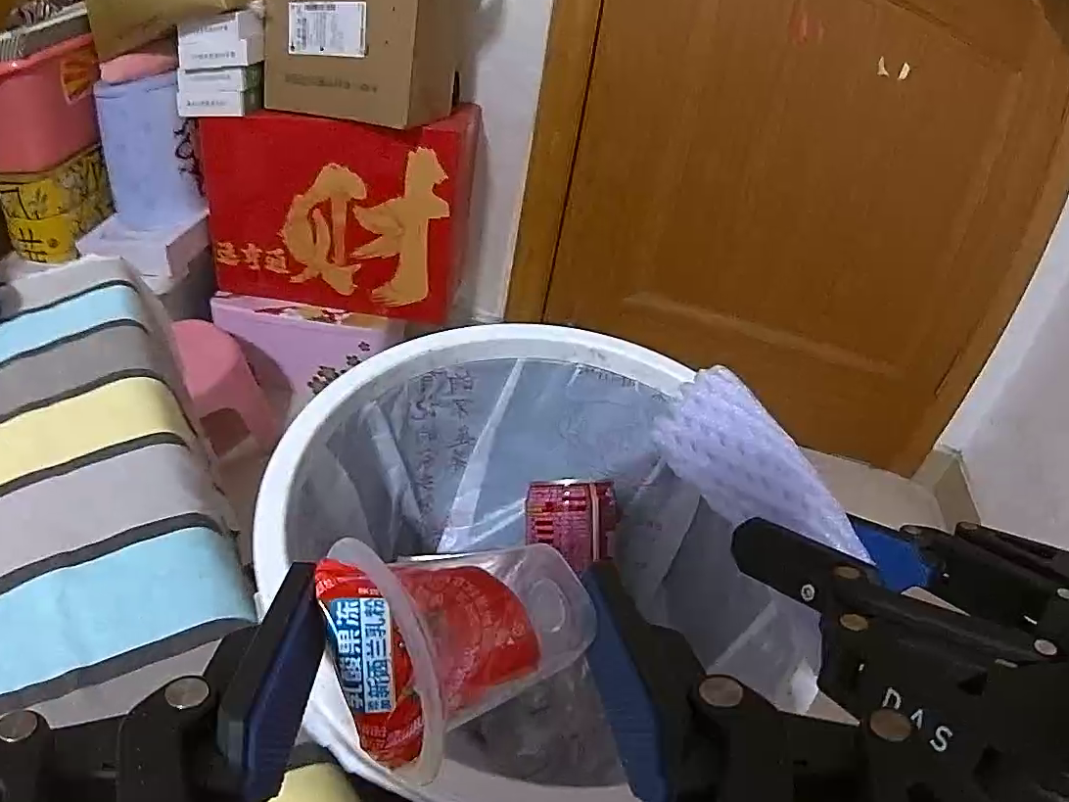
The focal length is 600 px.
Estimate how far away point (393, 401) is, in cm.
29.4
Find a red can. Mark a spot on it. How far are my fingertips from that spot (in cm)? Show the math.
Where the fingertips would meet: at (456, 576), depth ≈ 13.1 cm
Red can: at (569, 517), depth ≈ 30.7 cm
Forward = object depth − fingertip depth = 30.7 − 13.1 = 17.6 cm
Right of the fingertips ≈ 5.8 cm
Down from the fingertips ≈ 1.6 cm
Straight-line distance = √(forward² + right² + down²) = √(17.6² + 5.8² + 1.6²) = 18.6 cm
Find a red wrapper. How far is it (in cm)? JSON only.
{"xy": [385, 662], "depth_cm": 9.6}
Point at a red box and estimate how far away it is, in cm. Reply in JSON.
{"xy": [340, 217], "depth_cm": 81.6}
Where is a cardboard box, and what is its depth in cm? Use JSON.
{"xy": [355, 27], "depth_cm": 61.1}
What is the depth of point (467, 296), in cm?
104.5
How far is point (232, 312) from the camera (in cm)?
92.2
